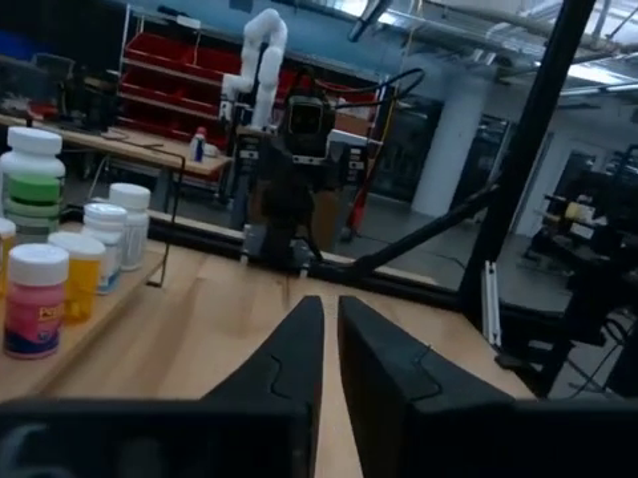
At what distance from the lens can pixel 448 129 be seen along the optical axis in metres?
4.934

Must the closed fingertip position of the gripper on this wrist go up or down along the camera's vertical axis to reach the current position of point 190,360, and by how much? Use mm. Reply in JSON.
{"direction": "down", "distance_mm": 106}

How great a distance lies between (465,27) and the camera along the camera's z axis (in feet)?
15.193

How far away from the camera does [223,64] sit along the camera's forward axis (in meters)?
3.563

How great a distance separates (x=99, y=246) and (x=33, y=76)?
96.94 inches

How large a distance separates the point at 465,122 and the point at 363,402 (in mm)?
5257

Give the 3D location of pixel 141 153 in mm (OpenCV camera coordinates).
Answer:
(-767, -370, 1816)

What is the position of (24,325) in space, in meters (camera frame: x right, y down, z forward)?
(-0.210, 0.062, 0.292)

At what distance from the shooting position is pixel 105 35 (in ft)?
10.728

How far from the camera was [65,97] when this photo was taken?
2342 mm

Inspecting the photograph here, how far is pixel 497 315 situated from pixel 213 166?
1.531m

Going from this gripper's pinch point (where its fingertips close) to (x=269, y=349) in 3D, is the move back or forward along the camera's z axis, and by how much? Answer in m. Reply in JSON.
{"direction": "back", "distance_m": 0.037}

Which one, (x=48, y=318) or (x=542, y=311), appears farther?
(x=542, y=311)

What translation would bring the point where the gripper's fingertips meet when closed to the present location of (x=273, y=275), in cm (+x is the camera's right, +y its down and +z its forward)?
(-8.4, 4.3, 63.0)

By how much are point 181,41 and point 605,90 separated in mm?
4279

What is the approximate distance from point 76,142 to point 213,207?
1925 millimetres

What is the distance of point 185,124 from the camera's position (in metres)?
3.221

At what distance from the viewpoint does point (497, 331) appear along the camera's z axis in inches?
28.44

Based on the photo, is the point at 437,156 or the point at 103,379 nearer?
the point at 103,379

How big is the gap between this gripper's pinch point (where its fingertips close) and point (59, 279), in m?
0.268

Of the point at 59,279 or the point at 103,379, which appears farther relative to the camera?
the point at 103,379

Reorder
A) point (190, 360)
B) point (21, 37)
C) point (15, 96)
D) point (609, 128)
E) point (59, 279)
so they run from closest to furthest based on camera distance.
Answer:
point (59, 279), point (190, 360), point (15, 96), point (21, 37), point (609, 128)

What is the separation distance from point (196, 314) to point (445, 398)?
512 millimetres

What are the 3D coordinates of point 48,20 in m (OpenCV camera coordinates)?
(-2.069, -1.672, 3.162)

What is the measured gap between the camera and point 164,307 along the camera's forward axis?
1.735 feet

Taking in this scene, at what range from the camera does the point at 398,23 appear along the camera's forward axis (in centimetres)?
471.4

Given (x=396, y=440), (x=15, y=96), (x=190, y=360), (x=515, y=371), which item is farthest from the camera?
(x=15, y=96)
